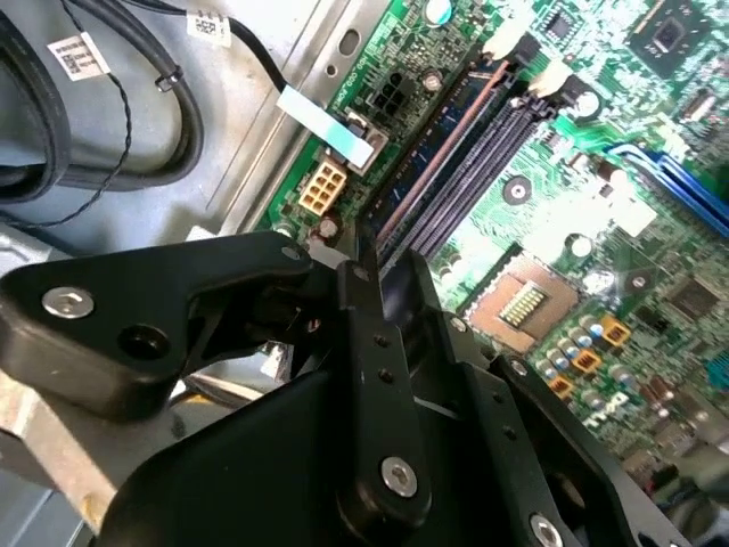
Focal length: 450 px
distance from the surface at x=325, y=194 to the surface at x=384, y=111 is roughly 37 mm
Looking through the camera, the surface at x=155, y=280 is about 78 mm away.
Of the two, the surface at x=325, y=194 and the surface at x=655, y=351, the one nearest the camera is the surface at x=325, y=194.
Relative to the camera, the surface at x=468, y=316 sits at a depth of 205 mm.
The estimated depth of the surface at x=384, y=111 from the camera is 155 mm.
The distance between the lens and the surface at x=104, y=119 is 174 mm.
